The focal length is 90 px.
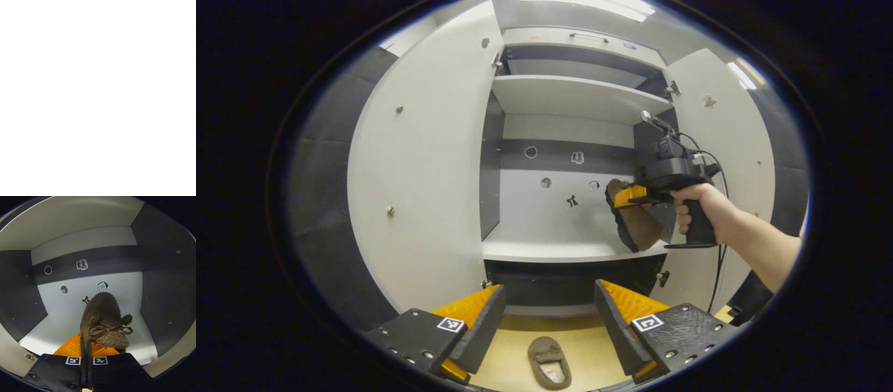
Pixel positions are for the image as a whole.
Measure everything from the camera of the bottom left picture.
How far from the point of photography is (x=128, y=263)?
30.2cm

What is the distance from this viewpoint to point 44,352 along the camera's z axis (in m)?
0.177

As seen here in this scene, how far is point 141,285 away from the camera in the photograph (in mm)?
326

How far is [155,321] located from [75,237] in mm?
449

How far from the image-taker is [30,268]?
321mm

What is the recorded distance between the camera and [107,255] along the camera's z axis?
29.9 cm

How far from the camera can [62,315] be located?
0.419m

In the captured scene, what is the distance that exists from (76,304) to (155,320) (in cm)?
33.1

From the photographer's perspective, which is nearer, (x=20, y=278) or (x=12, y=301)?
(x=12, y=301)

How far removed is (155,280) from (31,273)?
1.690 ft

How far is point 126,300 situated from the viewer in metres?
0.356

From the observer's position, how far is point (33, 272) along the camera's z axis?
1.122 feet

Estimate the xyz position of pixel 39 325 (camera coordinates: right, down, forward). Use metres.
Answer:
(-0.281, 0.177, 0.328)

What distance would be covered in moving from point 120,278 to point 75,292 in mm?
202

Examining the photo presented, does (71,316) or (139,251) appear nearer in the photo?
(139,251)

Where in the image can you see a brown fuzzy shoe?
[104, 318]

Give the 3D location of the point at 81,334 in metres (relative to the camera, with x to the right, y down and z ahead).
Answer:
(-0.025, 0.072, 0.121)

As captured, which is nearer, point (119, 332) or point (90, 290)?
point (119, 332)
